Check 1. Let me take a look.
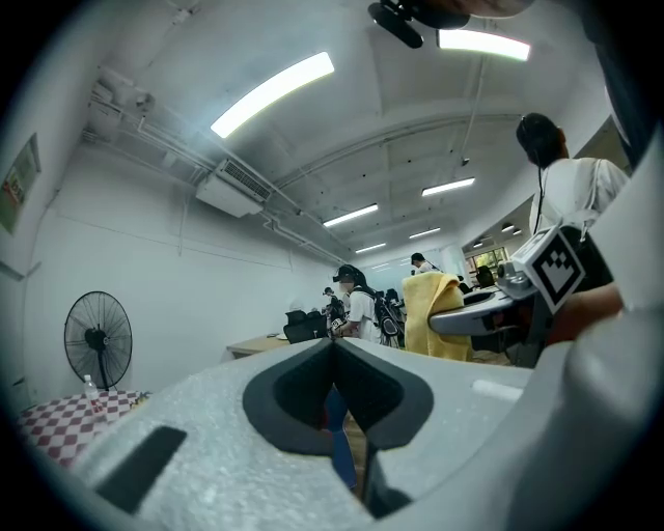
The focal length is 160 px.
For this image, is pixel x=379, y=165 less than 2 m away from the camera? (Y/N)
N
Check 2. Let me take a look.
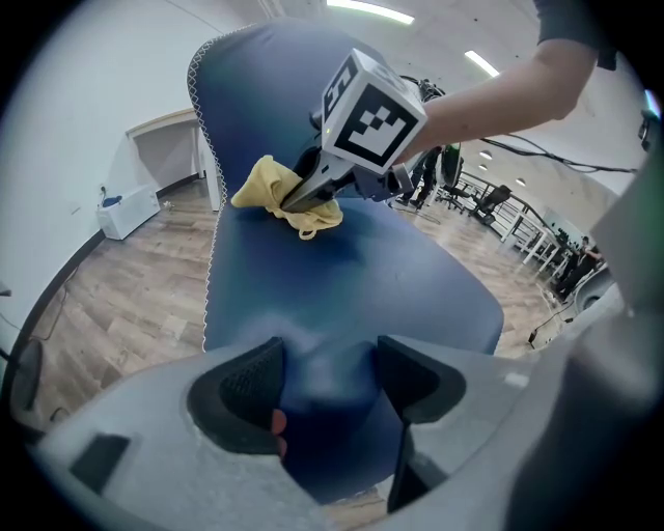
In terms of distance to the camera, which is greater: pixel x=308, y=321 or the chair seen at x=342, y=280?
Looks like the chair seen at x=342, y=280.
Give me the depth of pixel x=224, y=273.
About 0.13 m.
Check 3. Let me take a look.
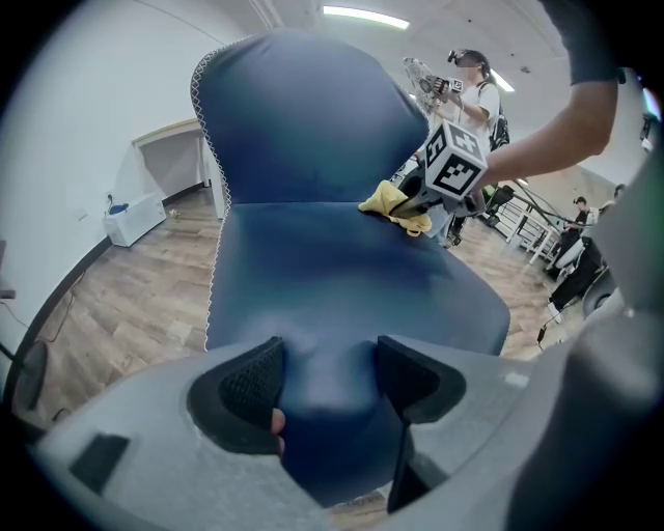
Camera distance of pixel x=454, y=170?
Maybe 0.16 m.
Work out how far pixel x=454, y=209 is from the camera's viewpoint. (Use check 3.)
I'd estimate 0.21 m.
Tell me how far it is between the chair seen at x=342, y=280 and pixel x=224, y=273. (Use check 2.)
Roughly 0.12 m in a straight line.
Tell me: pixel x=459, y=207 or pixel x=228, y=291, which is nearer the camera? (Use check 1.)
Pixel x=228, y=291 is in front.
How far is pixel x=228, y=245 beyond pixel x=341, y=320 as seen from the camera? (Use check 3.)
0.04 m more distance.
